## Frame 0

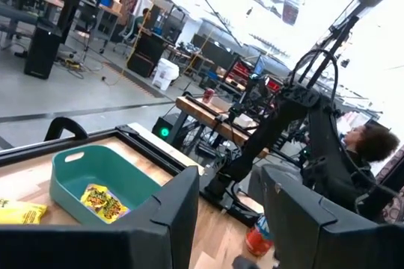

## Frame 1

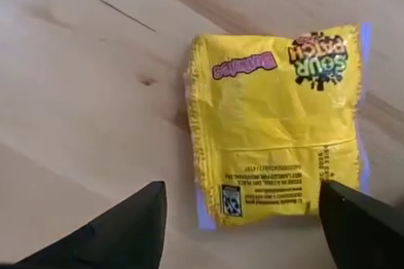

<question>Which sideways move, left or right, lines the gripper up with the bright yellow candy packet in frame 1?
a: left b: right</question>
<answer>b</answer>
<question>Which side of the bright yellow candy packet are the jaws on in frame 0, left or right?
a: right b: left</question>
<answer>a</answer>
